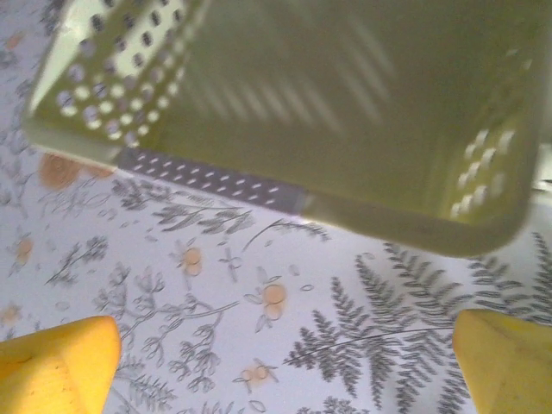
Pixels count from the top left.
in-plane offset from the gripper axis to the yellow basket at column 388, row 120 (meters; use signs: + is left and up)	(-0.06, 0.03)
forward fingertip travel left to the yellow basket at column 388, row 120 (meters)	0.13
